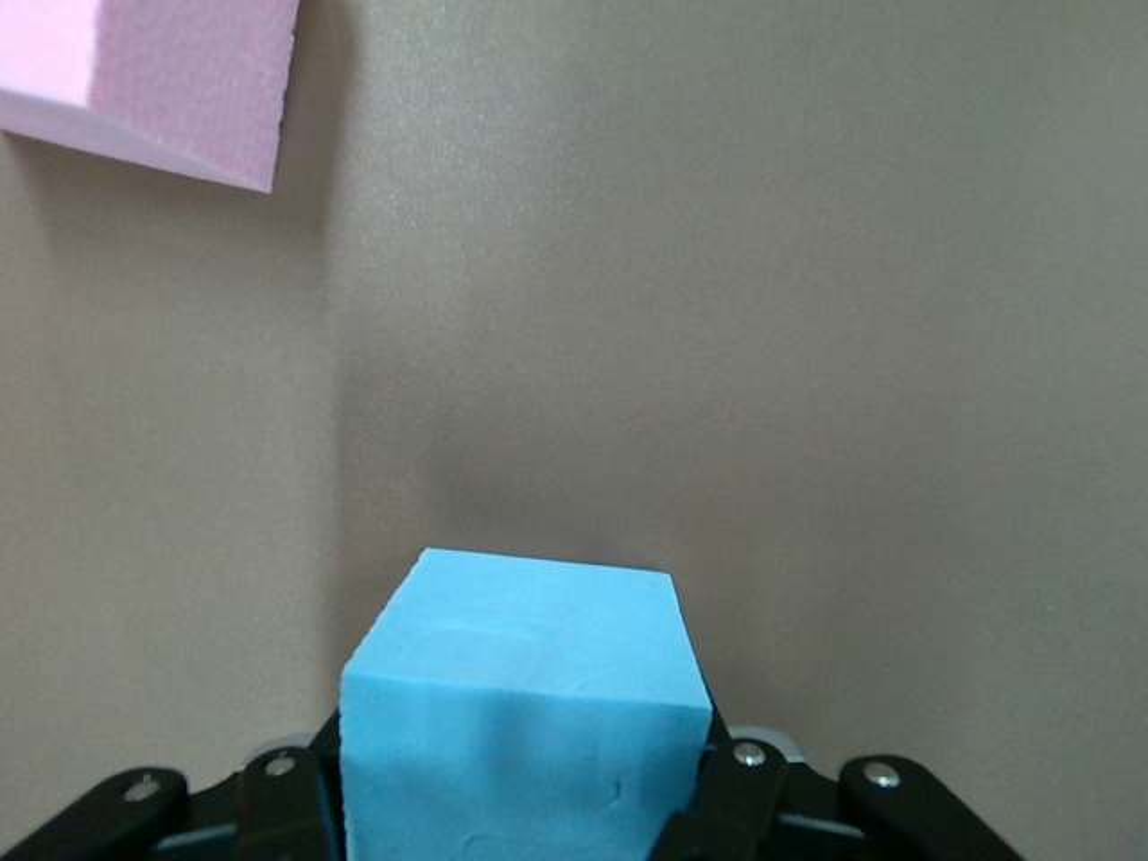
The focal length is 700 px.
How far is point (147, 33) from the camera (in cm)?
10.9
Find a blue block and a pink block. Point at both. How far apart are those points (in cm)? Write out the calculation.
Blue block: pixel (524, 707), depth ≈ 11.0 cm
Pink block: pixel (169, 85), depth ≈ 11.7 cm
Offset in the image plane ≈ 12.0 cm
Depth offset = 11.7 - 11.0 = 0.7 cm
Distance = √(offset in the image plane² + depth offset²) = √(12.0² + 0.7²) = 12.0 cm
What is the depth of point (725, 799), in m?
0.099
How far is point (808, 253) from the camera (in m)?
0.159
